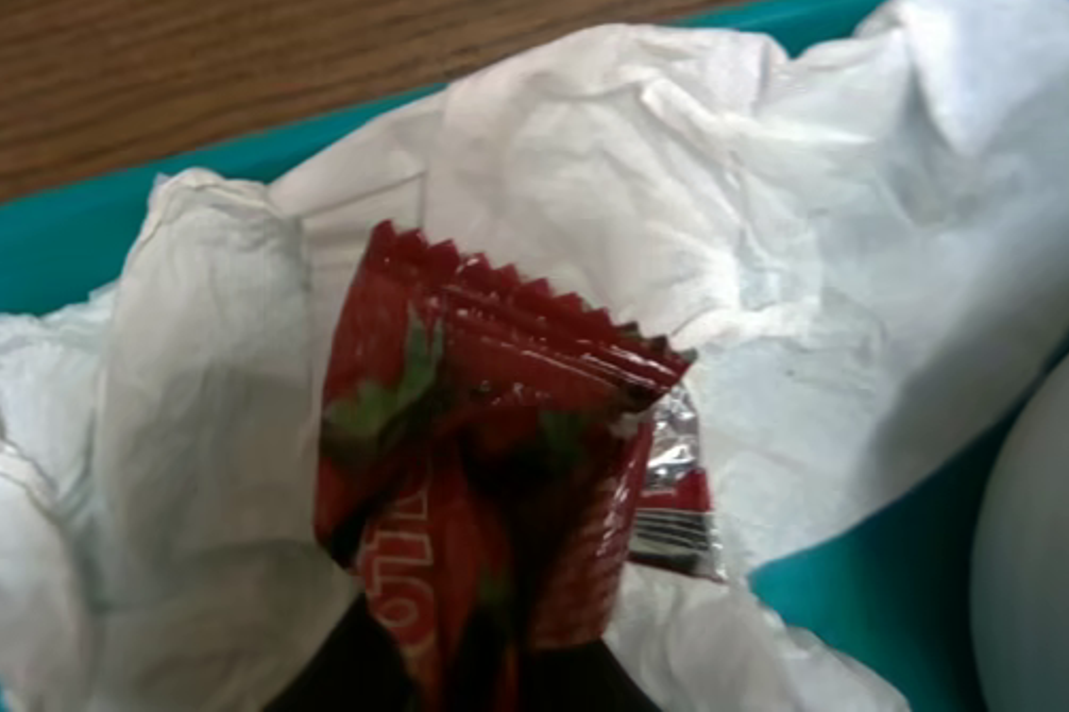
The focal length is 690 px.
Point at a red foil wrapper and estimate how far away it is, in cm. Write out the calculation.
Pixel: (494, 390)
Edge pixels: (410, 672), (532, 281)
Span in the image = sqrt((532 - 410)^2 + (672 - 281)^2) = 410 px
Physical span ≈ 4.2 cm
Depth = focal length * physical span / span in the image = 690 * 4.2 / 410 = 7.1 cm
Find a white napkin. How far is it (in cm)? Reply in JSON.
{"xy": [815, 209], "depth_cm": 10.4}
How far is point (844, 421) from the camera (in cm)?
10.7
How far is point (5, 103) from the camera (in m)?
0.126
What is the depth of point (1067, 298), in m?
0.104
